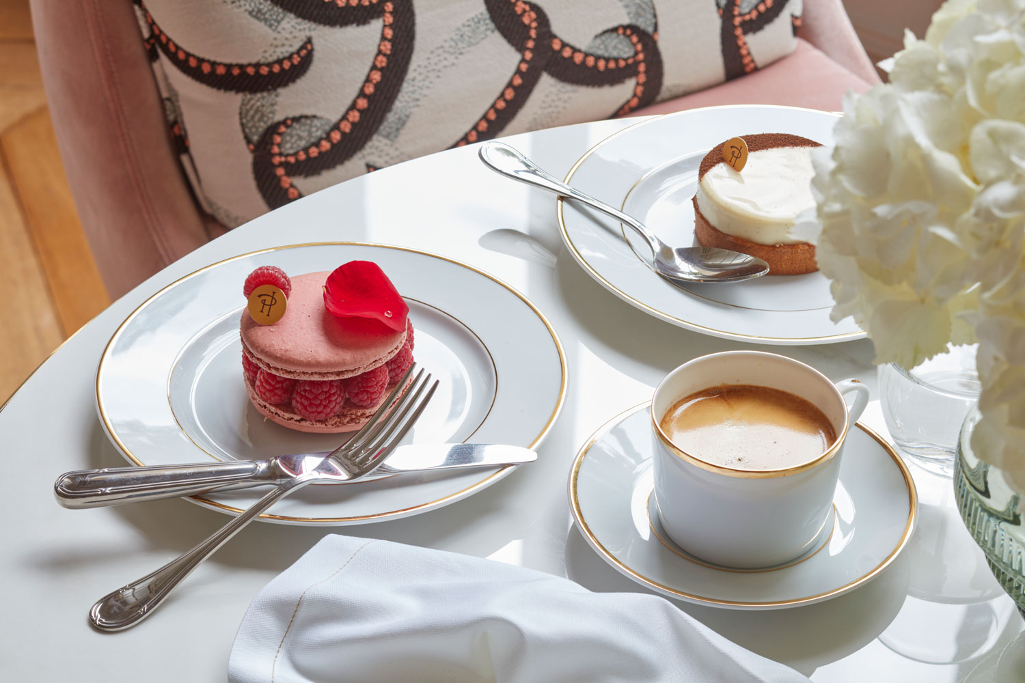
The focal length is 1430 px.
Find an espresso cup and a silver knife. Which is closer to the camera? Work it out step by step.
Espresso cup: pixel (739, 492), depth ~ 52.4 cm
Silver knife: pixel (262, 472), depth ~ 58.8 cm
Depths: 52.4 < 58.8
Answer: espresso cup
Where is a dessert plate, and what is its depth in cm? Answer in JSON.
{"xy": [219, 419], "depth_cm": 66.6}
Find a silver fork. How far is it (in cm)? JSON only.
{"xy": [311, 472], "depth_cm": 59.3}
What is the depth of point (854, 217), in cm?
42.7
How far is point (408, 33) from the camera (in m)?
1.02
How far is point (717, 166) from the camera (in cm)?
82.7
